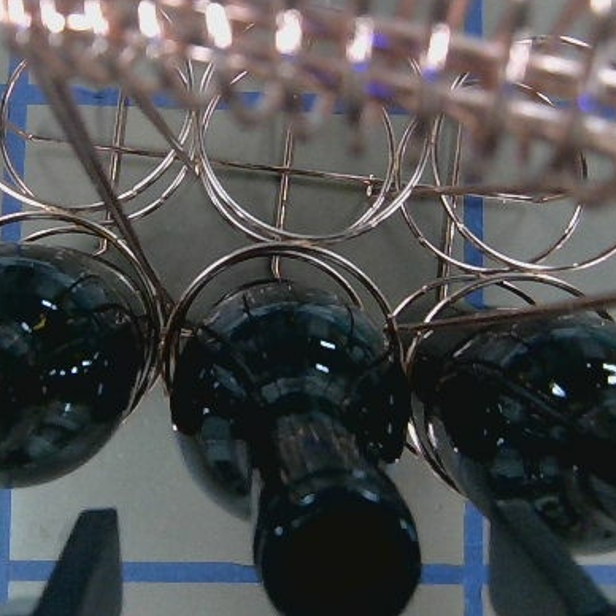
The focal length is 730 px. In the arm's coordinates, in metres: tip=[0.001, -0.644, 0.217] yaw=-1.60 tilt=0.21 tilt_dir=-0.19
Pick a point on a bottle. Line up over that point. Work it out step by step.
Bottle: pixel (291, 392)
Going straight down, the gripper lands at: (302, 533)
Offset right in the picture ≈ 0.000 m
Offset up in the picture ≈ 0.029 m
Picture right, in the arm's axes = (cos(yaw), sin(yaw)) = (cos(-1.60), sin(-1.60)) = (-0.029, -1.000)
Picture up, in the arm's axes = (-sin(yaw), cos(yaw)) = (1.000, -0.029)
Move = offset right × picture right + offset up × picture up = 0.000 × (-0.029, -1.000) + 0.029 × (1.000, -0.029) = (0.029, -0.001) m
New position = tip + move = (0.001, -0.644) + (0.029, -0.001) = (0.030, -0.645) m
Length of the move = √(0.029² + (-0.001)²) = 0.029 m
Lined up to begin with (within 0.02 m)? 0.029 ≥ 0.02, so no
